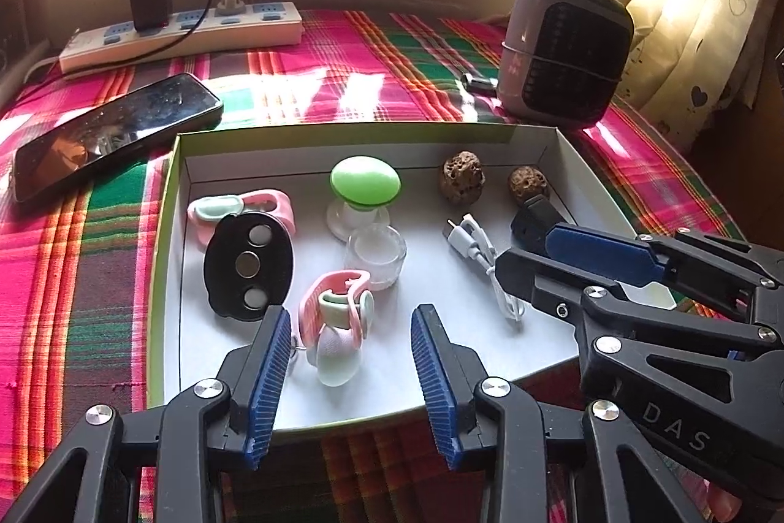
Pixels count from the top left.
<question>Does moving the green-topped knob a short way to the right in the image take it farther from the dark phone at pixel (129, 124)?</question>
<answer>yes</answer>
<question>From the camera's view, does putting your hand on the right side of the dark phone and pushing move the dark phone toward the white power strip?</question>
<answer>no</answer>
<question>If the image were rotated 180 degrees, which side would the white power strip be on, right or left?</question>
<answer>right</answer>
